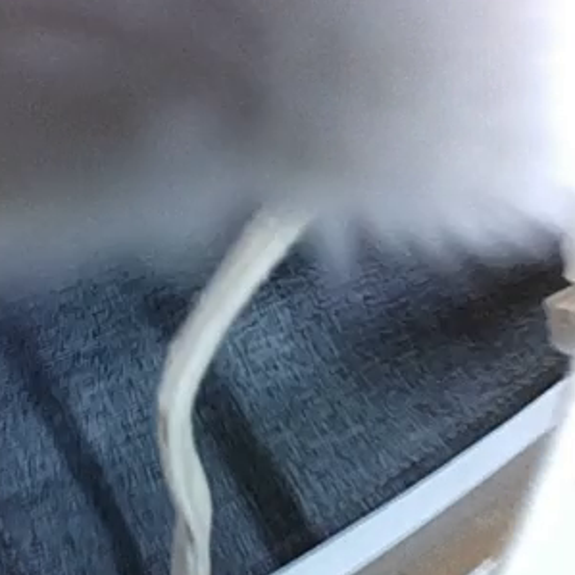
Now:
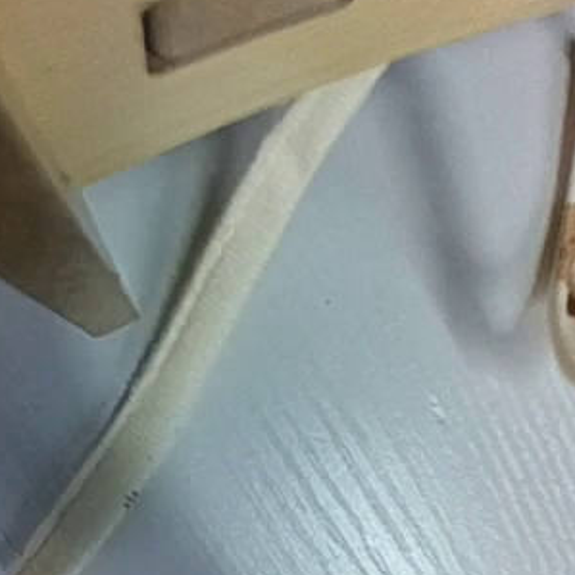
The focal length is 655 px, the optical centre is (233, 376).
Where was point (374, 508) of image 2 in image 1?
out of view
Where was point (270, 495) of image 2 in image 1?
out of view
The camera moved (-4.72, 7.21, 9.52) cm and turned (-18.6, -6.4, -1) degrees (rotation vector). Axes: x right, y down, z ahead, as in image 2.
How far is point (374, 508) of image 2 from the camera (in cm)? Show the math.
Match in image 1: out of view, so can't triangulate
Depth ≈ 12.2 cm
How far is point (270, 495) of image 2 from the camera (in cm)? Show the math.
Match in image 1: out of view, so can't triangulate
Depth ≈ 12.1 cm
